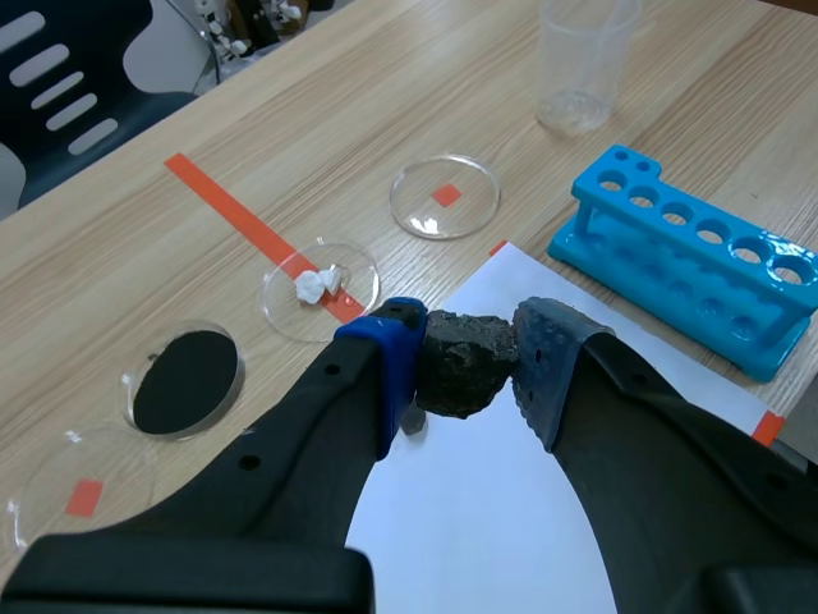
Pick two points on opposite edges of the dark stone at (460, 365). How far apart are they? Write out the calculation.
Physical size ≈ 2.3 cm
Edge pixels: (418, 361), (511, 370)
Size in pixels = √((511 − 418)² + (370 − 361)²) = 93 px
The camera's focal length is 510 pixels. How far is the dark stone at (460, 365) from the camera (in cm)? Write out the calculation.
Distance from the camera = focal length × physical size / size in pixels = 510 × 2.3 / 93 = 12.6 cm
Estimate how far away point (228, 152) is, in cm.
48.5
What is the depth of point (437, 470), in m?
0.30
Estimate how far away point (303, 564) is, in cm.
4.9
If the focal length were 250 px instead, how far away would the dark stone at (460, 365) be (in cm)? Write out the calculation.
Distance from the camera = focal length × physical size / size in pixels = 250 × 2.3 / 93 = 6.2 cm
